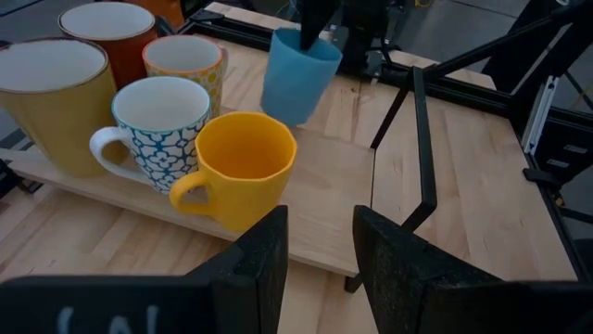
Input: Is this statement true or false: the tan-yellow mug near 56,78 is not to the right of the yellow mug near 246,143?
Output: true
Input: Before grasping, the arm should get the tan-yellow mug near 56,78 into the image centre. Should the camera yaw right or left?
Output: left
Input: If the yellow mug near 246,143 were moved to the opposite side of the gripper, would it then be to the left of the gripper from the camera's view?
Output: no
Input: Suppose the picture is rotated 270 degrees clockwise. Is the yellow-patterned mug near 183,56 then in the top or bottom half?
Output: bottom
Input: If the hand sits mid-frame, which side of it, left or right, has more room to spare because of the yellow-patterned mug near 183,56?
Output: right
